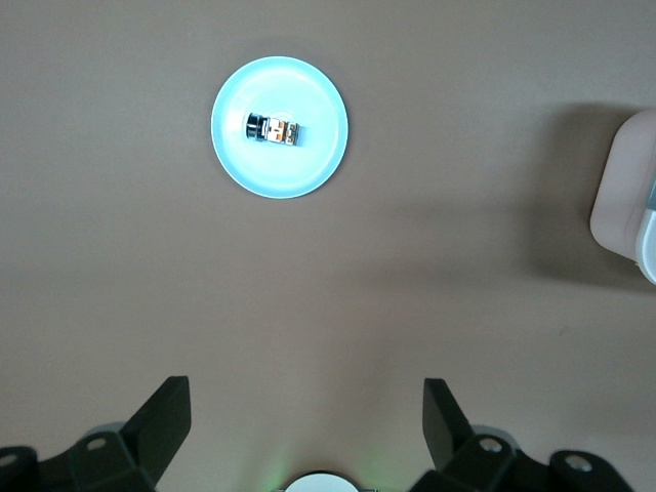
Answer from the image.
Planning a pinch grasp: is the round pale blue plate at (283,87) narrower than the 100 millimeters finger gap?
no

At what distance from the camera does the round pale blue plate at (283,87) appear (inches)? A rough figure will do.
~21 inches

